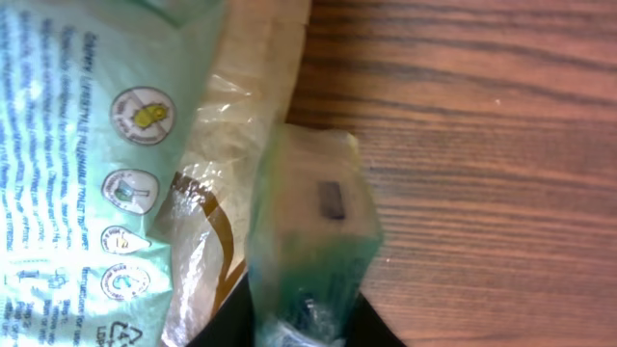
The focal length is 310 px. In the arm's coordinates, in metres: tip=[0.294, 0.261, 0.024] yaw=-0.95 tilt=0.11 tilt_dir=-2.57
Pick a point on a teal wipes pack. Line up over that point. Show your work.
Teal wipes pack: pixel (106, 59)
Spot straight below the gripper: (306, 220)
Error right in the image ≈ -0.039 m
Error up in the image ≈ 0.066 m
Image right, in the arm's axes = (cos(yaw), sin(yaw)) = (cos(-0.95), sin(-0.95)) = (0.582, -0.813)
Image up, in the arm's axes = (-sin(yaw), cos(yaw)) = (0.813, 0.582)
Move = error right × image right + error up × image up = -0.039 × (0.582, -0.813) + 0.066 × (0.813, 0.582) = (0.031, 0.070) m
Target = tip + move = (0.294, 0.261) + (0.031, 0.070) = (0.325, 0.331) m
Length of the move = √(0.031² + 0.070²) = 0.077 m
Lined up already (within 0.02 m)? 0.077 ≥ 0.02, so no
